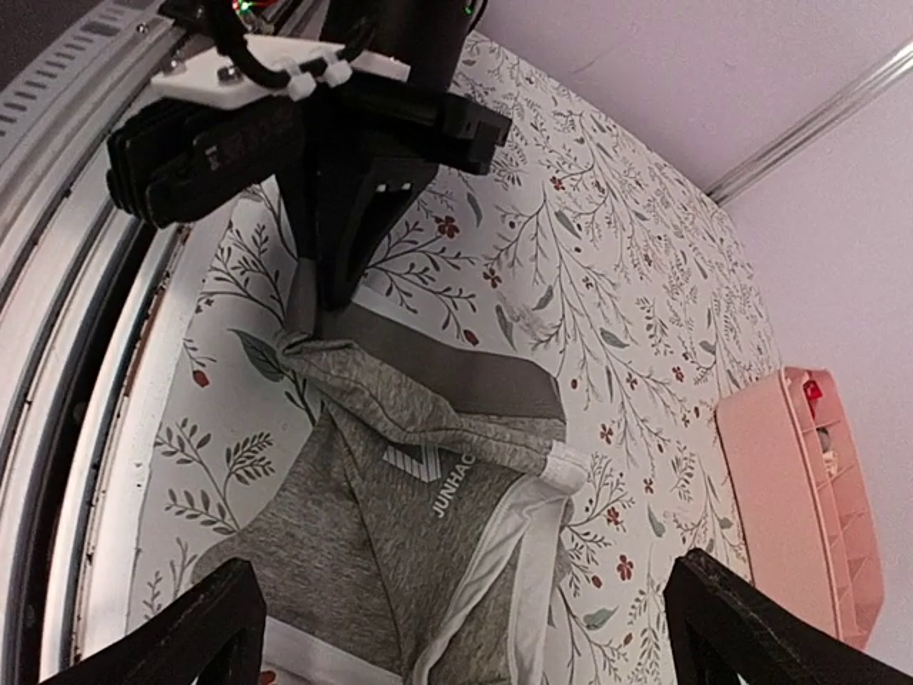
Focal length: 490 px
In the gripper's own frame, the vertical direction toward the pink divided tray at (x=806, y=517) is down.
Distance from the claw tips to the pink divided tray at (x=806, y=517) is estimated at 37.9 centimeters.
